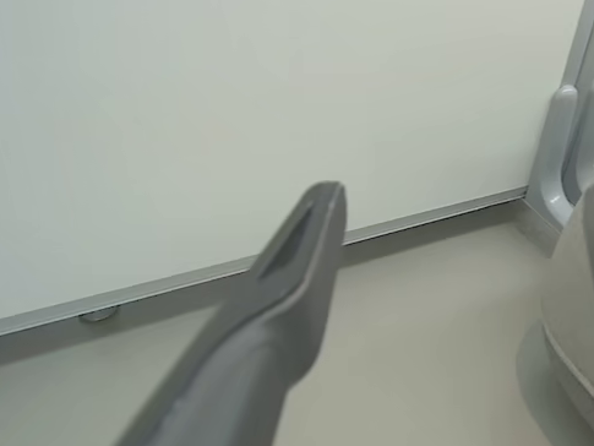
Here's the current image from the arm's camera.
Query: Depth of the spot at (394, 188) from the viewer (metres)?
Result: 0.71m
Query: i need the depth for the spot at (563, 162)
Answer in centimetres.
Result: 78cm
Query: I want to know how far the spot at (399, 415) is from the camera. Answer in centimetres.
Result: 61cm
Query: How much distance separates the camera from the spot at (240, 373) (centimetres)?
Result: 7cm
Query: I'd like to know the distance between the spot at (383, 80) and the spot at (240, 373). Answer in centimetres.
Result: 57cm
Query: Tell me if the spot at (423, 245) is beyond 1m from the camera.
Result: no
